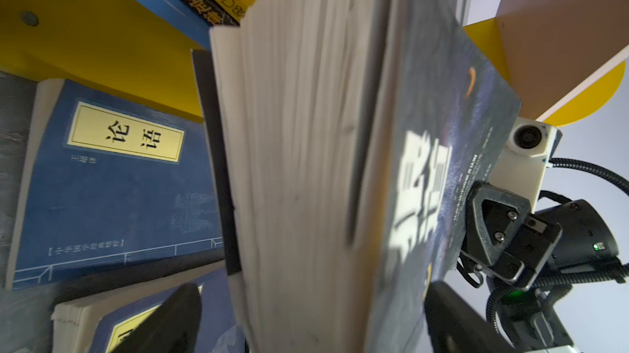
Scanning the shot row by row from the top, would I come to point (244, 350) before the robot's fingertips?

No.

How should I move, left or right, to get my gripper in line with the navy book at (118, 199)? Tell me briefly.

Pretty sure it's left.

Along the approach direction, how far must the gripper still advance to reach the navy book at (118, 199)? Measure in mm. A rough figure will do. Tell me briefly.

114 millimetres more.

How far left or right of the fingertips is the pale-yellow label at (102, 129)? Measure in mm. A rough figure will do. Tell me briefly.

160 millimetres to the left.

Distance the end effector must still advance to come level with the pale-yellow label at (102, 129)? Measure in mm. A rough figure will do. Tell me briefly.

The pale-yellow label at (102, 129) is 130 millimetres ahead.

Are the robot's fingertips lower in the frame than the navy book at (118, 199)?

Yes.

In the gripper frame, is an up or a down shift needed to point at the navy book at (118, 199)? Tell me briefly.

Go down.

